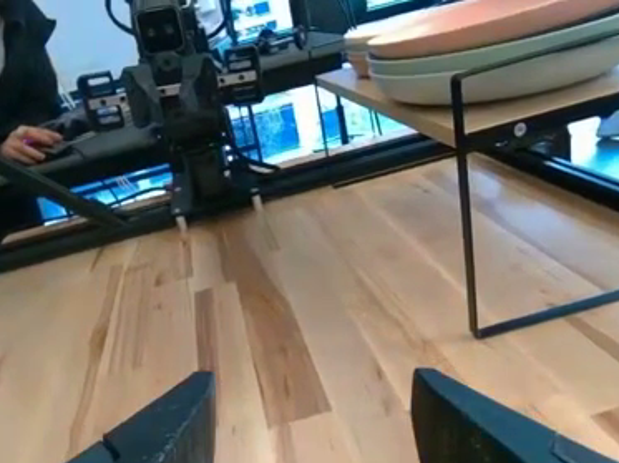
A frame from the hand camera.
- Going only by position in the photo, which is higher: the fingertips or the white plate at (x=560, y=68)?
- the white plate at (x=560, y=68)
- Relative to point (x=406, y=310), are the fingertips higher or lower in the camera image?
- lower
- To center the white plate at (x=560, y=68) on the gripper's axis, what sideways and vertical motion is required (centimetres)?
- right: 16.3 centimetres and up: 7.2 centimetres
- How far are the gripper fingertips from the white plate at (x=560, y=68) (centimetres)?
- 30.6 centimetres
